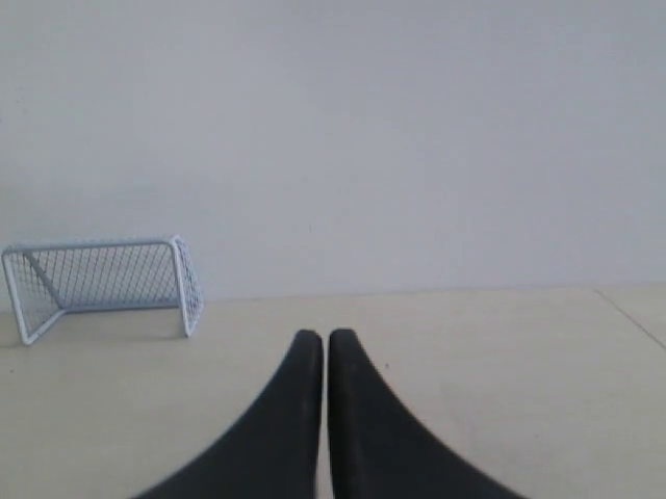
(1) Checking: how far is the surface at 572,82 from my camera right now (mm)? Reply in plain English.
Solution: The z-distance from the camera to the surface at 572,82 is 610 mm.
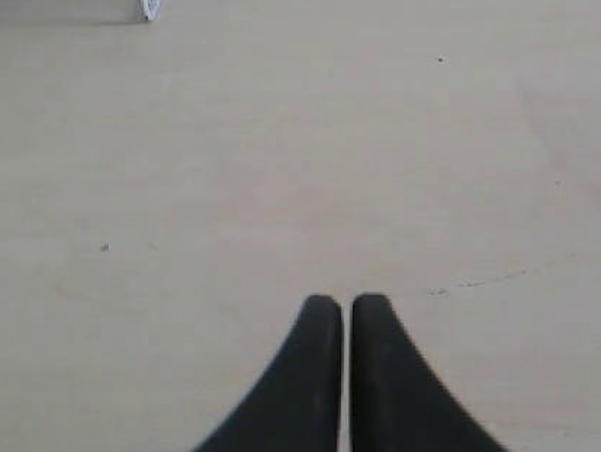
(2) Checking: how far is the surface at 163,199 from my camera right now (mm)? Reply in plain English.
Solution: The z-distance from the camera to the surface at 163,199 is 420 mm.
